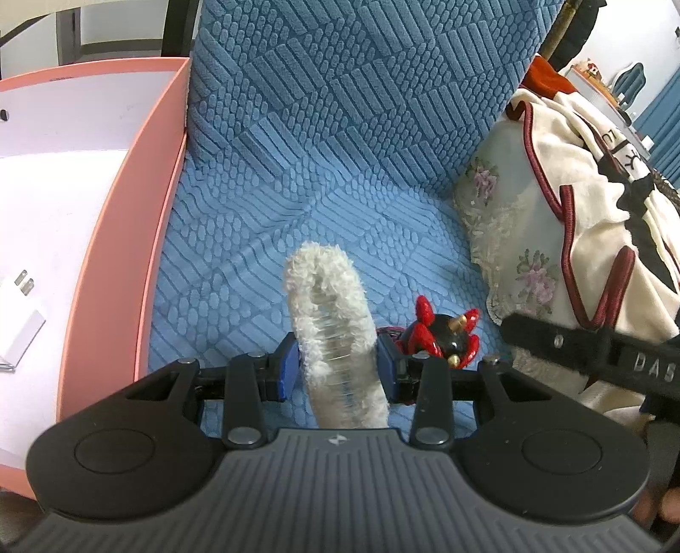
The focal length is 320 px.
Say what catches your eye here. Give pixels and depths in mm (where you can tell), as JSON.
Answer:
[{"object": "white charger", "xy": [17, 328]}, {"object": "white fluffy hair clip", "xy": [332, 323], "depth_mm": 129}, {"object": "pink box", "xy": [128, 238], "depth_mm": 154}, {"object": "blue textured chair cushion", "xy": [319, 141], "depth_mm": 340}]

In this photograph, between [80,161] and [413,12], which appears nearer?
[413,12]

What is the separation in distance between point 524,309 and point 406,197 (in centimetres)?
20.2

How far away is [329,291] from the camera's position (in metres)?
0.126

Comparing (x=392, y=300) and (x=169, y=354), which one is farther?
(x=392, y=300)

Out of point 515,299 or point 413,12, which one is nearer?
point 413,12

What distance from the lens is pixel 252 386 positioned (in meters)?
0.082

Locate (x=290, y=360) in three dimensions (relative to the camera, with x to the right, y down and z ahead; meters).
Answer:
(-0.018, 0.034, 0.117)

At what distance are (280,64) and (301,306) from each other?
25.7 cm

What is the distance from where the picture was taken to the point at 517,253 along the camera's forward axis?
0.322 m

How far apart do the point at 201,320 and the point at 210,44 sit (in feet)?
0.809

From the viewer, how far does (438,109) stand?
32.3cm

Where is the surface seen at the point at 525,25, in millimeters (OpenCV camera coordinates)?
(209, -271, 229)

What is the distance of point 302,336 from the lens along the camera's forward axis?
13.0 centimetres

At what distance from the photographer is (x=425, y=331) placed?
7.44 inches

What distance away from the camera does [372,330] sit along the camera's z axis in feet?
0.435

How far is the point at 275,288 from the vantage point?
0.263 m

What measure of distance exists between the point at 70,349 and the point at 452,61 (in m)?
0.390
